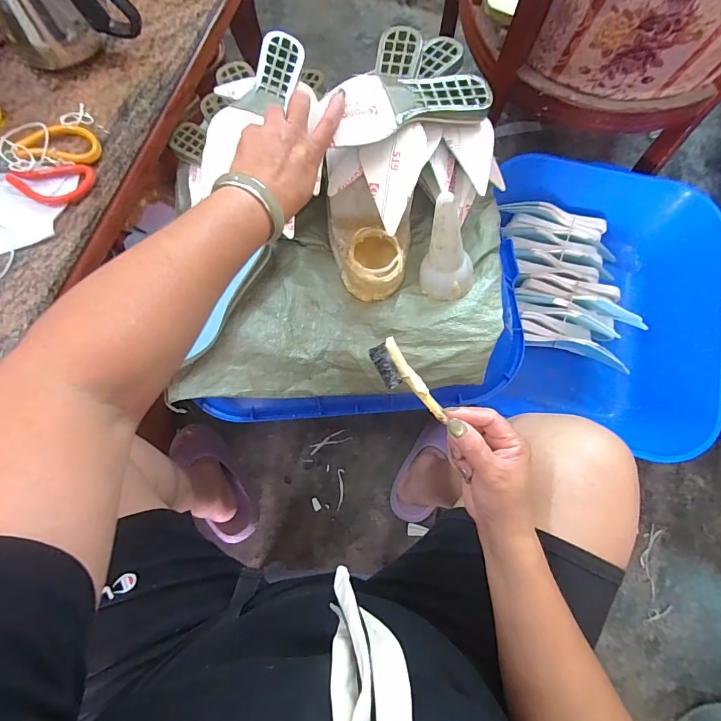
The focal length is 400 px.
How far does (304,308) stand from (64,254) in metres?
0.295

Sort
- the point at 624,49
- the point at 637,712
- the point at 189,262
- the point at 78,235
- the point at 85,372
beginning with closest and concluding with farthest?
the point at 85,372 → the point at 189,262 → the point at 78,235 → the point at 624,49 → the point at 637,712

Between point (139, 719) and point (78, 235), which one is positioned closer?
point (139, 719)

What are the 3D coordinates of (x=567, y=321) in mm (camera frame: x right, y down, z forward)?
(447, -83, 864)

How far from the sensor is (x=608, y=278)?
3.030 feet

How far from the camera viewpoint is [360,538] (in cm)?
85.1

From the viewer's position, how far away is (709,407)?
30.29 inches

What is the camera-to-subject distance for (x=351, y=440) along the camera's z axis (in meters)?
0.884

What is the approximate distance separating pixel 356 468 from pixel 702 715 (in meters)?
0.789

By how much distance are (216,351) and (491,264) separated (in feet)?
1.276

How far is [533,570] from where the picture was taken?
0.354 metres

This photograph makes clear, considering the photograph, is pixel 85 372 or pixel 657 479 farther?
pixel 657 479

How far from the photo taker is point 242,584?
1.367 feet

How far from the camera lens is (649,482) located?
2.899 ft

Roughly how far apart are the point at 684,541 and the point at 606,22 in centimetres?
97.3

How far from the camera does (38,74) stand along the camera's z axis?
0.554m

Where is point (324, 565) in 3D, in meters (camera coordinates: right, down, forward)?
(-0.075, 0.427, 0.832)

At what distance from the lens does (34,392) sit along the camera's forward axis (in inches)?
7.97

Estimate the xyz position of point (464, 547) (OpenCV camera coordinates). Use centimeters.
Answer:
(11.9, 21.4, 45.5)

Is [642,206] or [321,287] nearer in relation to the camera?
[321,287]

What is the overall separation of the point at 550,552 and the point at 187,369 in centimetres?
47.8

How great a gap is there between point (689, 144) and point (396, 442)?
111.5cm

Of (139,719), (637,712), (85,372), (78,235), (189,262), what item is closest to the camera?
(139,719)
